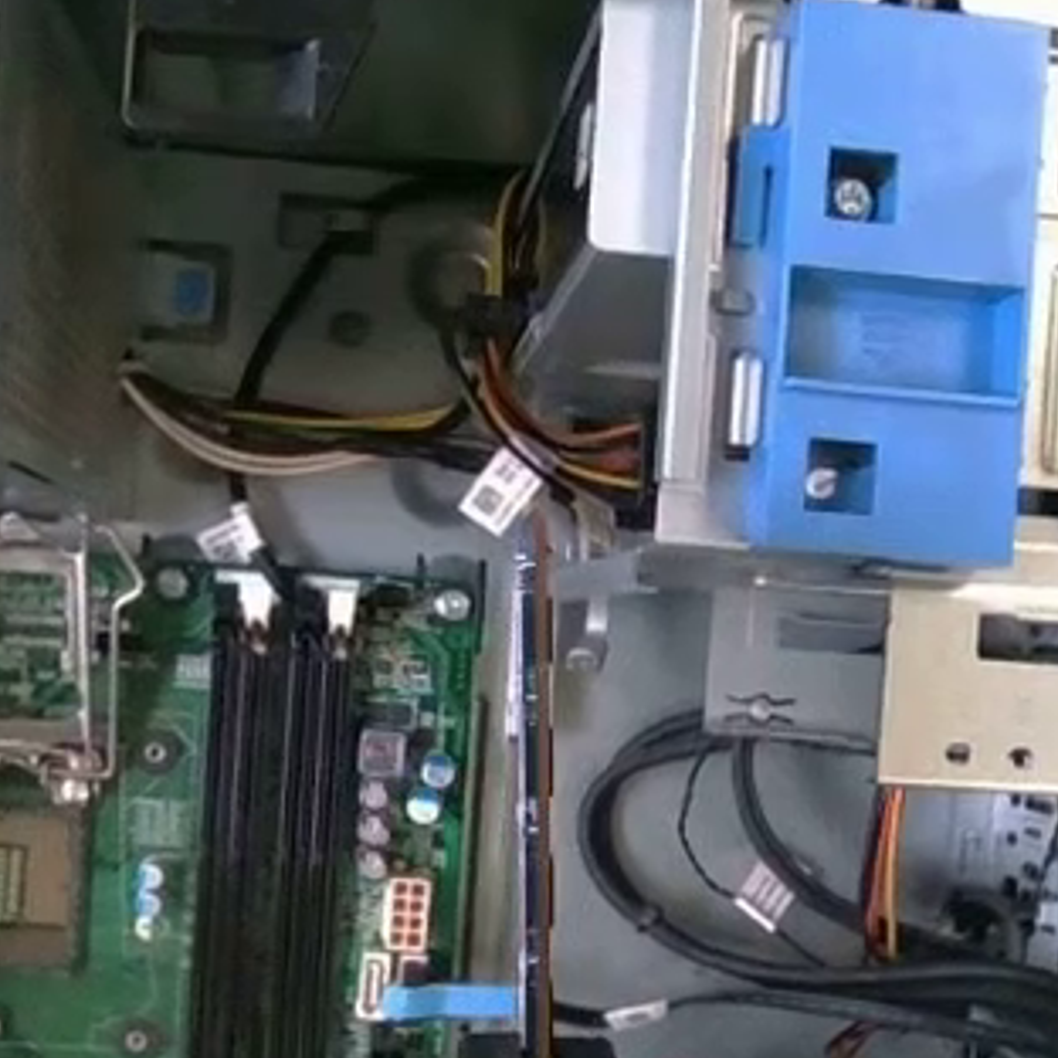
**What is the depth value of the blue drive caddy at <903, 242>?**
Roughly 19.8 cm

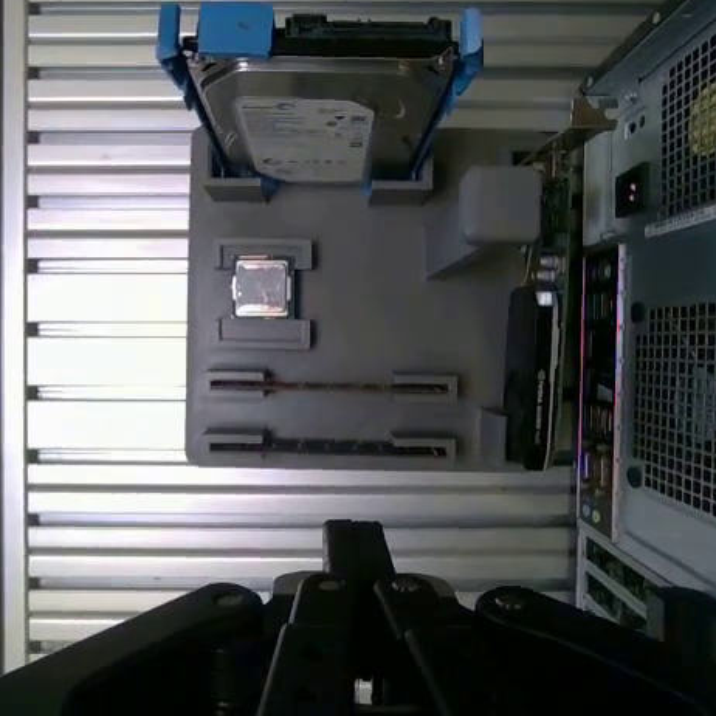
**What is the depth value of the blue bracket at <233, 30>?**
Roughly 21.5 cm

